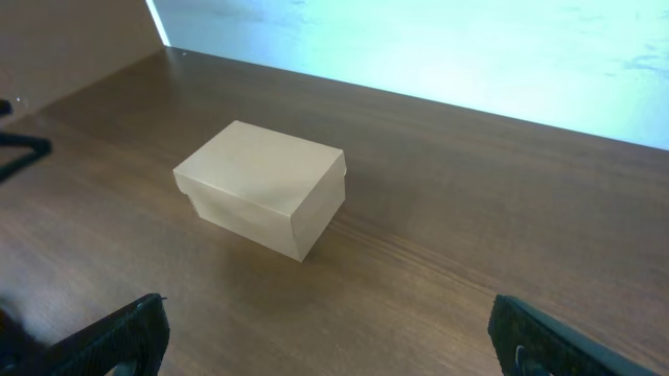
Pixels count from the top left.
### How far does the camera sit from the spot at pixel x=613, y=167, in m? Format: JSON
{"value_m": 0.562}

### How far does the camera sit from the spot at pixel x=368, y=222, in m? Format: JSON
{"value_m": 0.512}

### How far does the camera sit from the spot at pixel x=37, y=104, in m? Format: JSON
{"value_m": 0.834}

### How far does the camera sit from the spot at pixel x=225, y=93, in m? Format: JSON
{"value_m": 0.838}

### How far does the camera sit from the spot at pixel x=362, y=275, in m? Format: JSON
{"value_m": 0.448}

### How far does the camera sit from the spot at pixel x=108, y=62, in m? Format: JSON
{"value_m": 0.950}

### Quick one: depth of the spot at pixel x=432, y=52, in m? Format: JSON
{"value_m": 0.685}

